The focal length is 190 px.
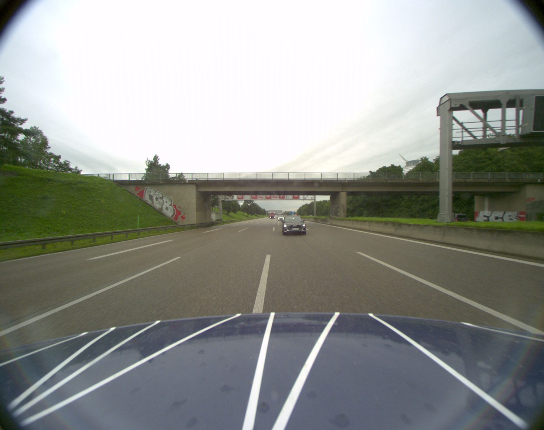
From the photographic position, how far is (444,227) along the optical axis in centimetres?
889

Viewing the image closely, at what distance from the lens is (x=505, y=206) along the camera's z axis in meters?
29.7

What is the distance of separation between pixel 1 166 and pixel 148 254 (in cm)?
2085

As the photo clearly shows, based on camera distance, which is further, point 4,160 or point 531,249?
point 4,160

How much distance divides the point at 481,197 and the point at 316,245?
136 feet

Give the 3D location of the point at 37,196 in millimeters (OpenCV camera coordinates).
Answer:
(-22852, -2028, 18511)

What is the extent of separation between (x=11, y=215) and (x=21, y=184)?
17.4 ft

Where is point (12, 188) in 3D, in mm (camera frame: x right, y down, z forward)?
(-24544, -2714, 17969)

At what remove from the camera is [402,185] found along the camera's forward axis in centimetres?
2854

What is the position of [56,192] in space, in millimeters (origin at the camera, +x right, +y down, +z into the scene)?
(-22665, -2587, 20016)

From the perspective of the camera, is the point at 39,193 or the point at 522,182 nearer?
the point at 39,193

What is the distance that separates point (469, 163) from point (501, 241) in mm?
49134

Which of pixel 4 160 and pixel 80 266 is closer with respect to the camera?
pixel 80 266

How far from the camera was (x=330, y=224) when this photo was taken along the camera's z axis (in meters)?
26.5

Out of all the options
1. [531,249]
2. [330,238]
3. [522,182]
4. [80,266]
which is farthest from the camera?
[522,182]

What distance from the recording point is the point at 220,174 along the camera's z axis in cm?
2804

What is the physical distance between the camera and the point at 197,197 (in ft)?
94.5

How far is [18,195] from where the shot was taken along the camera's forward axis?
17613 millimetres

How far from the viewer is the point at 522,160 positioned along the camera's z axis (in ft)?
112

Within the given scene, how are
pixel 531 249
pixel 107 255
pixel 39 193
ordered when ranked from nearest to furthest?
pixel 531 249 → pixel 107 255 → pixel 39 193

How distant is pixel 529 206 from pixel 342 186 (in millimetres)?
26420

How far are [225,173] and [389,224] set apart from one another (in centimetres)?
2209

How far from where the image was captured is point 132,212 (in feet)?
77.1
